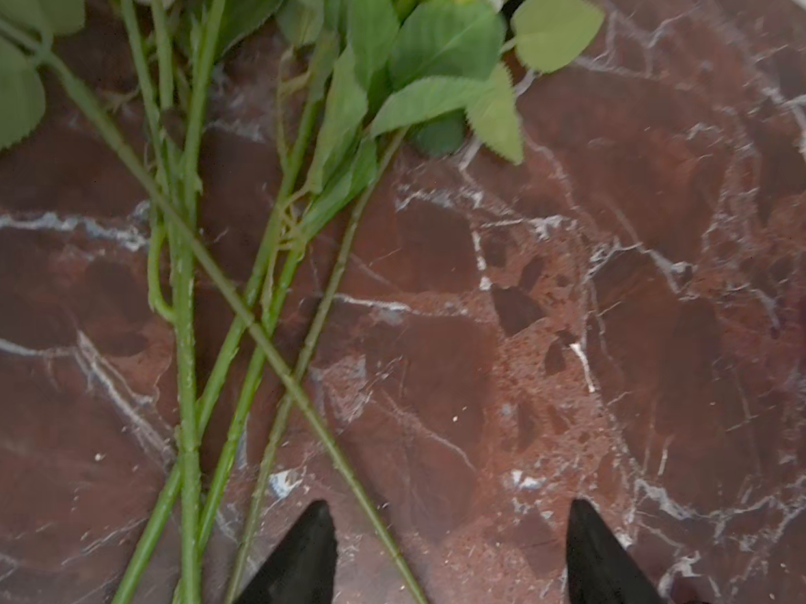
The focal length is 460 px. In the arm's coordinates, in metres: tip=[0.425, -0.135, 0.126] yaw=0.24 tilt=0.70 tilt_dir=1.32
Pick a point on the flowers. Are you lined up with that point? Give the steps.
Flowers: at (435, 46)
Spot straight below the gripper: (346, 429)
Error right in the picture ≈ 0.027 m
Error up in the picture ≈ 0.151 m
Picture right, in the arm's axes = (cos(yaw), sin(yaw)) = (cos(0.24), sin(0.24)) = (0.971, 0.238)
Picture up, in the arm's axes = (-sin(yaw), cos(yaw)) = (-0.238, 0.971)
Move = error right × picture right + error up × picture up = 0.027 × (0.971, 0.238) + 0.151 × (-0.238, 0.971) = (-0.010, 0.153) m
Target = tip + move = (0.425, -0.135) + (-0.010, 0.153) = (0.415, 0.018) m
Distance to move = √((-0.010)² + 0.153²) = 0.153 m
Lined up (within 0.02 m)? 0.153 ≥ 0.02, so no
